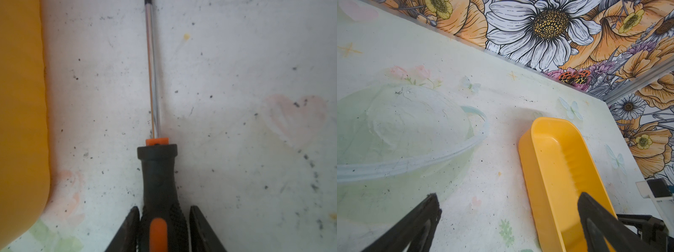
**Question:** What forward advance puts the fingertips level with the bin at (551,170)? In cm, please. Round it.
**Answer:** approximately 19 centimetres

